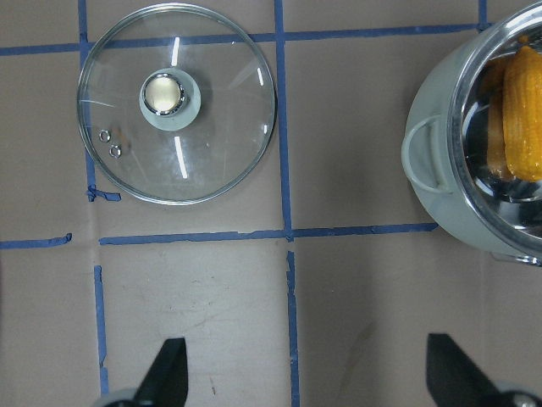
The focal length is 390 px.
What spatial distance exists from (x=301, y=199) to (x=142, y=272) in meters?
0.215

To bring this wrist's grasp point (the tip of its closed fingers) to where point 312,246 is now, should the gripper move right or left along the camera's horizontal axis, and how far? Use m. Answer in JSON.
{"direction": "right", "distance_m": 0.035}

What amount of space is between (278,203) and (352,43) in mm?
212

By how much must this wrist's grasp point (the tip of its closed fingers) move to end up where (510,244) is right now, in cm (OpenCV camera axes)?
(19.7, -2.2, 18.6)

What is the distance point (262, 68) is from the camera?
470 mm

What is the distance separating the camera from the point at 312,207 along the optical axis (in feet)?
1.567

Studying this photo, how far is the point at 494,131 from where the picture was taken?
42.2 centimetres

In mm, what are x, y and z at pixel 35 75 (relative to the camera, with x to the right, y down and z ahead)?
(-290, -155, 474)

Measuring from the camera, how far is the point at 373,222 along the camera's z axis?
1.567 feet

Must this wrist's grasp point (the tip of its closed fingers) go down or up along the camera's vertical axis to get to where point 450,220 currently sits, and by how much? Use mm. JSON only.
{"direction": "up", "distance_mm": 42}

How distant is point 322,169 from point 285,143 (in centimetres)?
5.4

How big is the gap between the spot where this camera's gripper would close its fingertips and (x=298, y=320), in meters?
0.335

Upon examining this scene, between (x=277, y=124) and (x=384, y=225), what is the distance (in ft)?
0.586

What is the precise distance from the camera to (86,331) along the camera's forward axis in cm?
48.7

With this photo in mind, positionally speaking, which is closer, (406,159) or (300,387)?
(406,159)

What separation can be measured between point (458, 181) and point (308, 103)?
0.205 meters

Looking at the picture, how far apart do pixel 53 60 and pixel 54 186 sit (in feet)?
0.502

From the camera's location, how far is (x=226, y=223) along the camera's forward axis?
0.479m

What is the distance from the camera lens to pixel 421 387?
0.486 m

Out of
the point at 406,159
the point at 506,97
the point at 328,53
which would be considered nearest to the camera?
the point at 406,159

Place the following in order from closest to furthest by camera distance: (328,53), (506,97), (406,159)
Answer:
(406,159)
(506,97)
(328,53)

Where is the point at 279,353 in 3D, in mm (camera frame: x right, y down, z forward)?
(6, 186, 485)

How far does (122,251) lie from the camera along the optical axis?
48.2cm

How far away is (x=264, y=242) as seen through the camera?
0.480 metres

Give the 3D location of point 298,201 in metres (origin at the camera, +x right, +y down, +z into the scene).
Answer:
(0.029, -0.002, 0.477)

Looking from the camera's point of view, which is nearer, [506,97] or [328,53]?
[506,97]

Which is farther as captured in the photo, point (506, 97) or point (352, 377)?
point (352, 377)
